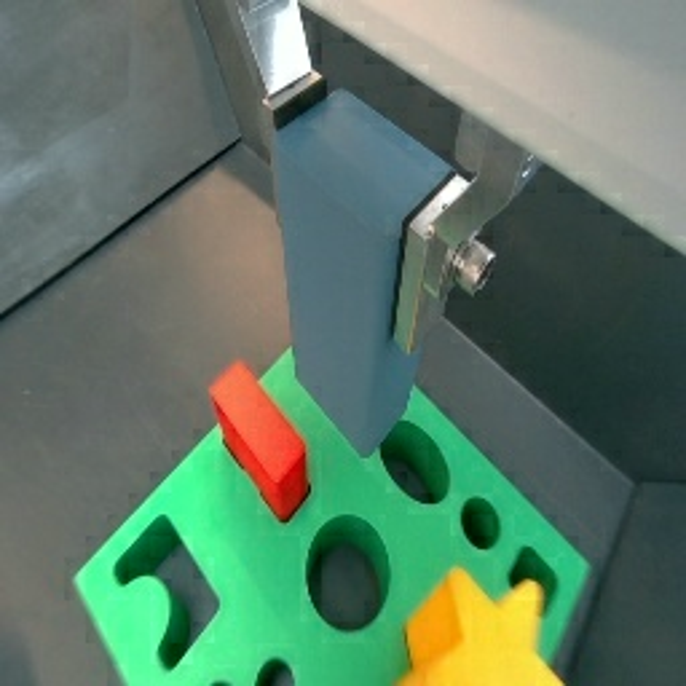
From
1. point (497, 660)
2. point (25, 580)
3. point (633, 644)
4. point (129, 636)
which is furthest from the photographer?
point (25, 580)

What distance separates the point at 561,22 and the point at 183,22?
527mm

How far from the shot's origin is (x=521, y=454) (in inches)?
13.88

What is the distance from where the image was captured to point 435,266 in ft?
0.360

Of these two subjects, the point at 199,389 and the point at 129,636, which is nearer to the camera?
the point at 129,636

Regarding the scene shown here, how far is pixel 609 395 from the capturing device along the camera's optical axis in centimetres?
33.2

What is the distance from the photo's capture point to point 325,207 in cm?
12.2

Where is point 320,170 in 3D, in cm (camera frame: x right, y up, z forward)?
(-0.4, 3.7, 12.1)

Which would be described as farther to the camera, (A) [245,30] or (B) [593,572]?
(B) [593,572]

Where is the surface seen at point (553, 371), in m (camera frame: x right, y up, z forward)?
(0.187, -0.018, 0.357)

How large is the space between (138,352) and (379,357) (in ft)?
1.005

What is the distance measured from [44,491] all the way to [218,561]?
0.549ft

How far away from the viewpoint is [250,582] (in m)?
0.255

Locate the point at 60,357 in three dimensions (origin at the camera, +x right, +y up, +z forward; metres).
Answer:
(-0.249, -0.010, 0.375)

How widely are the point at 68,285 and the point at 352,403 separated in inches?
14.51

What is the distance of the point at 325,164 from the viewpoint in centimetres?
12.1

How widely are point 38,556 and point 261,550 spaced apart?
0.175 metres

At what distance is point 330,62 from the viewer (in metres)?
0.400

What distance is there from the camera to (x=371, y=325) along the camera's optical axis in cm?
13.4

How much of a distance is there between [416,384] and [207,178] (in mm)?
301

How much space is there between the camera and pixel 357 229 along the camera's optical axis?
115 millimetres

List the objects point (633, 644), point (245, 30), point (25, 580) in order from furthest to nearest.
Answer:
1. point (25, 580)
2. point (633, 644)
3. point (245, 30)

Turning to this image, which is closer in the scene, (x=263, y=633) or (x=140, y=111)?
(x=263, y=633)
